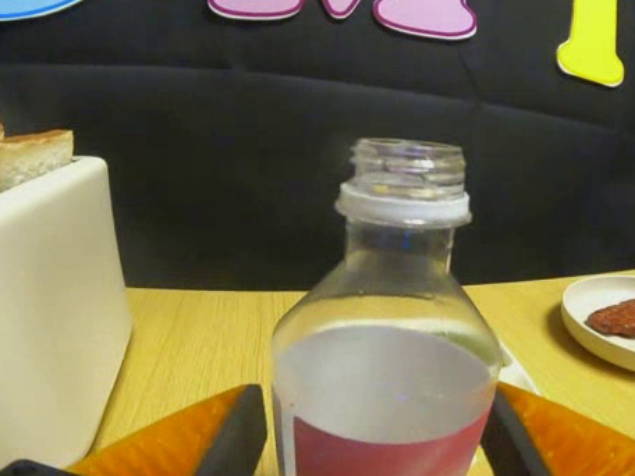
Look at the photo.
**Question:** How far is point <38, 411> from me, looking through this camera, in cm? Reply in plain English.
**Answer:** From where the picture was taken, point <38, 411> is about 16.7 cm away.

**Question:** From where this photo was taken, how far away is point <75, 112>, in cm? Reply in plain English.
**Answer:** The distance from the camera to point <75, 112> is 44.9 cm.

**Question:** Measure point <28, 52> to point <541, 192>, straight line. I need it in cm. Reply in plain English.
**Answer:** A straight line from point <28, 52> to point <541, 192> would be 72.4 cm long.

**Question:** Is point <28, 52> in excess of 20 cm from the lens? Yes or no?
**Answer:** Yes.

